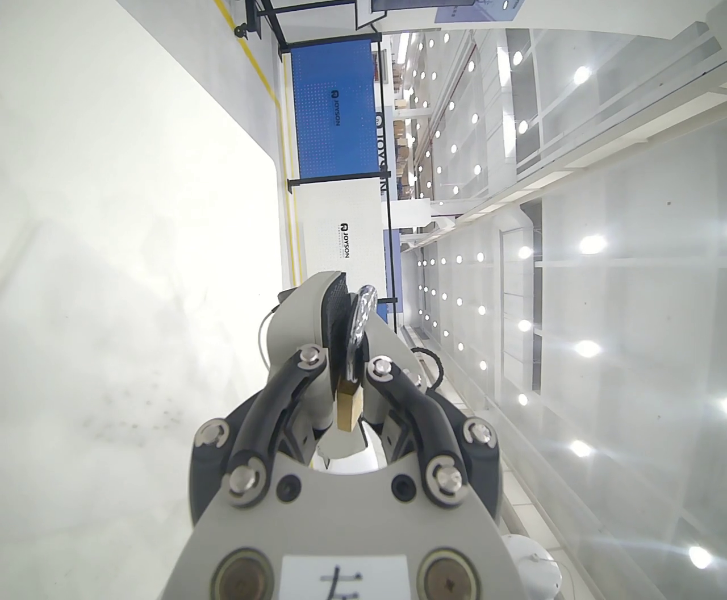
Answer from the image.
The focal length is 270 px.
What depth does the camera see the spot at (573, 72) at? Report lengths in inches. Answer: About 160.8 inches.
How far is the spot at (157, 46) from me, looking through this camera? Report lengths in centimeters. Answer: About 26.9 centimeters.
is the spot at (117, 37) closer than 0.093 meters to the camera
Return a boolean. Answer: False
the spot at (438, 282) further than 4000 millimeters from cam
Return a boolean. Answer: True
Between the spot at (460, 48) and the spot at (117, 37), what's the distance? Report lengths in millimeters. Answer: About 7700 millimeters, straight-line.
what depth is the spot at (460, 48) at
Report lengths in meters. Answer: 5.412 meters, roughly.
